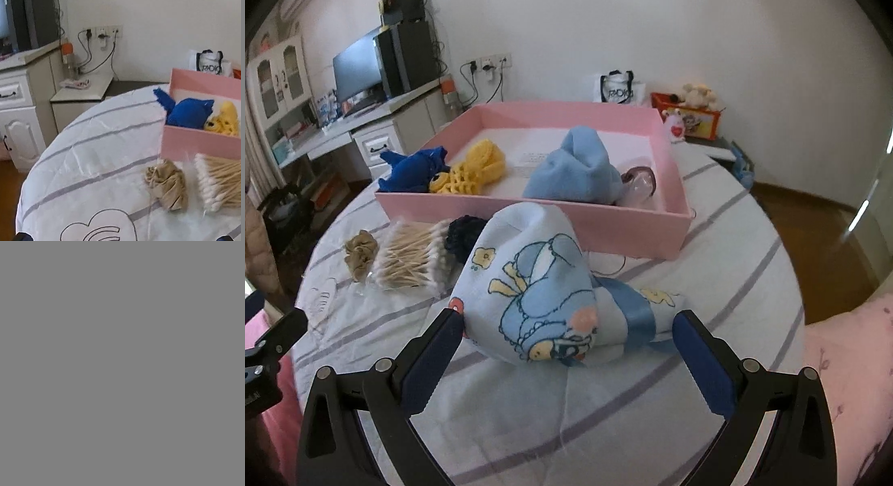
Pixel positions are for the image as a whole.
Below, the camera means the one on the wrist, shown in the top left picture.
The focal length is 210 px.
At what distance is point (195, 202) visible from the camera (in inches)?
7.36

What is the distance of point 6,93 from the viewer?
40.05 inches

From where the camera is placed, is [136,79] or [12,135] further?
[136,79]

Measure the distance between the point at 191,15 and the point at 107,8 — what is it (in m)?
0.528

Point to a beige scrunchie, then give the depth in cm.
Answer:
(169,184), 18.9 cm

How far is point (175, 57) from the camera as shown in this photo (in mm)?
1382

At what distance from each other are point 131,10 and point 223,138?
1.287m

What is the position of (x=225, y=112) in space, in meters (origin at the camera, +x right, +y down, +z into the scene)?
(0.145, -0.018, 0.276)

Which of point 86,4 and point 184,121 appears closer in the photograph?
point 184,121

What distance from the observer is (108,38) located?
1.378 metres

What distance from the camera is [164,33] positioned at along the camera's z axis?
1.316m

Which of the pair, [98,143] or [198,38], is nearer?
[98,143]

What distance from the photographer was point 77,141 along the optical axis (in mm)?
281

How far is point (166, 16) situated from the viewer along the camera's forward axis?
1.260 metres

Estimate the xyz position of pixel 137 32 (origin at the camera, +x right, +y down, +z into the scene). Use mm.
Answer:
(103, -593, 1337)

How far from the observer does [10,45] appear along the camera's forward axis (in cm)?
124.6

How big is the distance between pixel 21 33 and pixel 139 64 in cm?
78.1

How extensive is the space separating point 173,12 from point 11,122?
1.170 meters
